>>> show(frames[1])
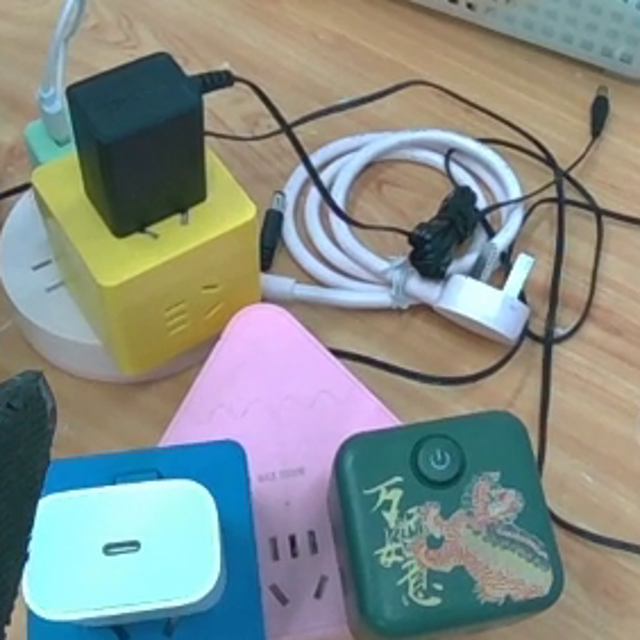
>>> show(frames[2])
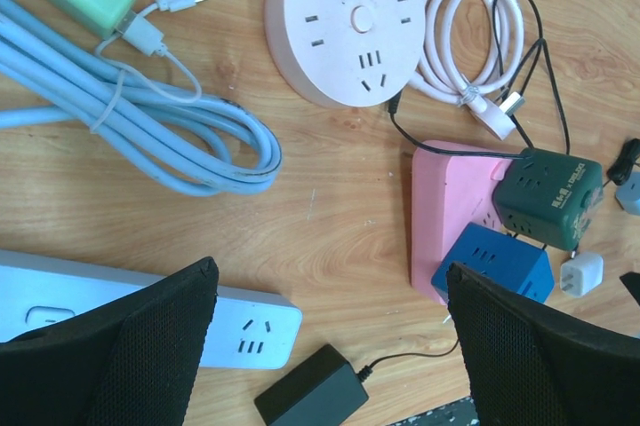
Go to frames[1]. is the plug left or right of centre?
right
